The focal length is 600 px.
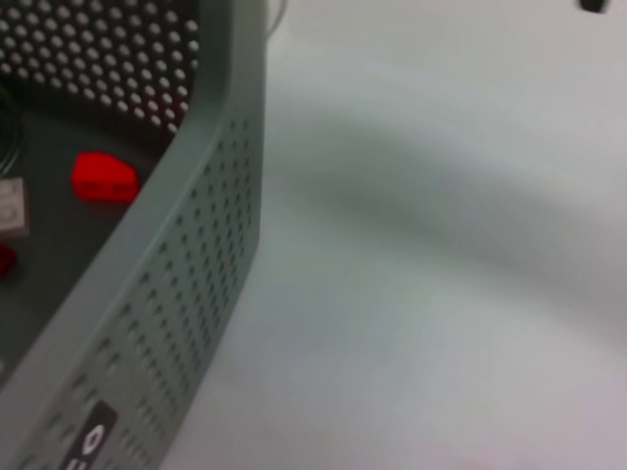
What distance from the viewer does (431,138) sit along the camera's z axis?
36.5 cm

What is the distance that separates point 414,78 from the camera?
0.39 meters

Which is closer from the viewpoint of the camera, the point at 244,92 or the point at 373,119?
the point at 244,92

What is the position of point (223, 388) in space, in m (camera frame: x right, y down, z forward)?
(-0.039, 0.069, 0.276)

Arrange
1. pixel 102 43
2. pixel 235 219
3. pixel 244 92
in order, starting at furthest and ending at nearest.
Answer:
pixel 102 43 → pixel 235 219 → pixel 244 92

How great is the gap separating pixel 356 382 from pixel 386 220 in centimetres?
9.5

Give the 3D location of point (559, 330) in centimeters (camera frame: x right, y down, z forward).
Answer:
(12.7, 4.6, 30.3)

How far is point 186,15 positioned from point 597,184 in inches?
9.89

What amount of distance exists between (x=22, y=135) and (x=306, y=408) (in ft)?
0.73

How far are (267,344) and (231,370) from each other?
0.070ft

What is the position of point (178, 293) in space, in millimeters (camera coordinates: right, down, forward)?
(-42, 18, 197)

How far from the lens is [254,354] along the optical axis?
286 millimetres

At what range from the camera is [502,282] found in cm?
31.6

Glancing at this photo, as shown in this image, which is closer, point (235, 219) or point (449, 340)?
point (235, 219)

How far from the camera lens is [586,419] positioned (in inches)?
11.03

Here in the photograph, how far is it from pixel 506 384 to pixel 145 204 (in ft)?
0.69

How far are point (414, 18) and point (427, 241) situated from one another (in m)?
0.18

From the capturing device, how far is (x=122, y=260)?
135mm

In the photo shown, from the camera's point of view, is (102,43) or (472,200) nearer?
(102,43)

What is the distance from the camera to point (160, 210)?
142 mm

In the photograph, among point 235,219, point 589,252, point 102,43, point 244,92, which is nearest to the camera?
point 244,92

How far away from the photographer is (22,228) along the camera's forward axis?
12.17 inches

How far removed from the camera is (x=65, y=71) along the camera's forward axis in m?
0.31
